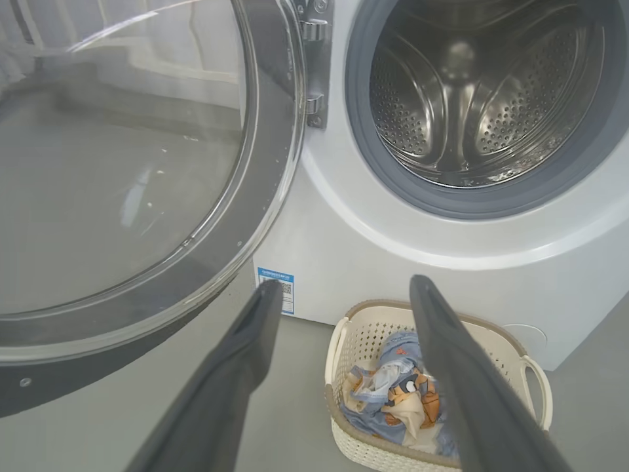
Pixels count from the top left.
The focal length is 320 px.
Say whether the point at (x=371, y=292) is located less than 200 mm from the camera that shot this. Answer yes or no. no
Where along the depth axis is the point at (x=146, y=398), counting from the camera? 526 mm
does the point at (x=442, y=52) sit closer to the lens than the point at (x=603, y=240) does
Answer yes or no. no
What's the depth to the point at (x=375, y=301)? 523 mm
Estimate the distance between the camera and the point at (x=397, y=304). 521 mm
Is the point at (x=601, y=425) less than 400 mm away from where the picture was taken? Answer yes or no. no
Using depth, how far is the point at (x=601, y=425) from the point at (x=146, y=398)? 741 mm
